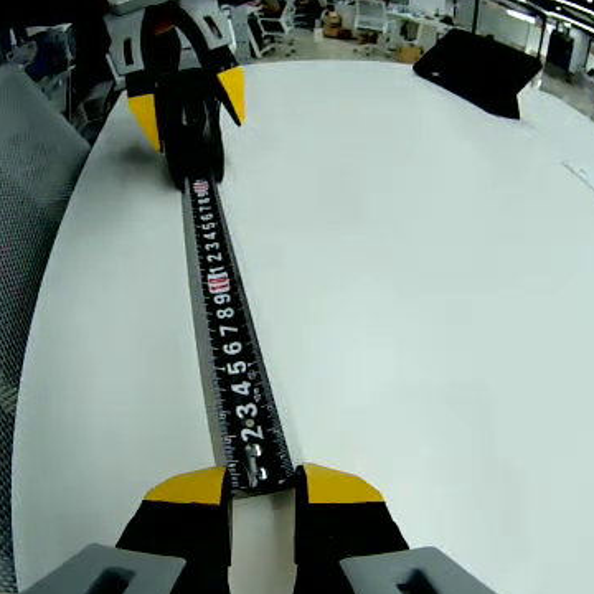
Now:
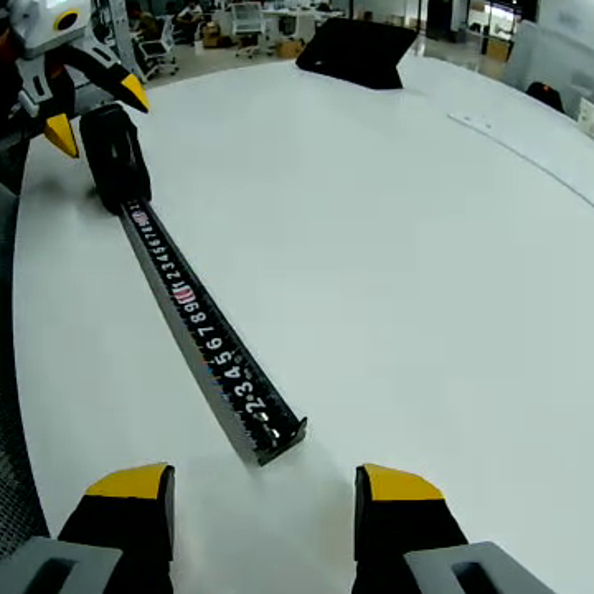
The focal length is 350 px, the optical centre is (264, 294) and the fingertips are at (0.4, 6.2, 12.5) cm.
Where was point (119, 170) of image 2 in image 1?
[190, 139]
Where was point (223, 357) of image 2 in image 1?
[237, 367]
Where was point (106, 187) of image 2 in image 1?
[175, 154]
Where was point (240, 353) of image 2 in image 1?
[255, 368]
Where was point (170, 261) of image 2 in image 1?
[216, 241]
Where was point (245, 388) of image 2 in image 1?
[248, 410]
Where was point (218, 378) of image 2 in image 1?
[222, 391]
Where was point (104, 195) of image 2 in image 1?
[171, 162]
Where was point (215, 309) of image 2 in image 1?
[245, 308]
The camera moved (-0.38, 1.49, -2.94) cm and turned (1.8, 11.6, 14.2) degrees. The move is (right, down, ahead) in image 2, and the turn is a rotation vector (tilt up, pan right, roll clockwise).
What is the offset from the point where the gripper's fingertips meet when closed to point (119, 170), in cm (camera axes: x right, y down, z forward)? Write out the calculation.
Same point in image 1: (190, 139)
Lens distortion: too large to triangulate
Depth ≈ 25.6 cm
Right of the camera ≈ -11.9 cm
Down from the camera ≈ -10.1 cm
Offset = (right, down, depth) - fingertips = (-11.9, -10.1, 25.6) - (0.4, 6.2, 12.5) = (-12.3, -16.3, 13.1) cm
Is that point where the fingertips would close? no
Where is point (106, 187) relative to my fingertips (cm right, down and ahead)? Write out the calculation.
Same point in image 1: (175, 154)
Lens distortion: too large to triangulate
Depth ≈ 26.3 cm
Right of the camera ≈ -13.3 cm
Down from the camera ≈ -9.0 cm
Offset = (right, down, depth) - fingertips = (-13.3, -9.0, 26.3) - (0.4, 6.2, 12.5) = (-13.7, -15.2, 13.8) cm
Is that point where the fingertips would close? no
